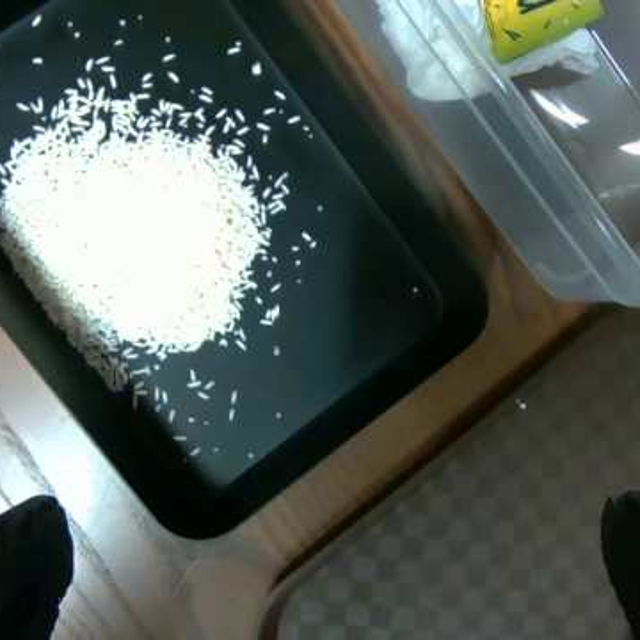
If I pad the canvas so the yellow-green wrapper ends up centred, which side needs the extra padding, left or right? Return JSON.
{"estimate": "right"}
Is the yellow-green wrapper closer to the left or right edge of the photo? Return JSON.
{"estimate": "right"}
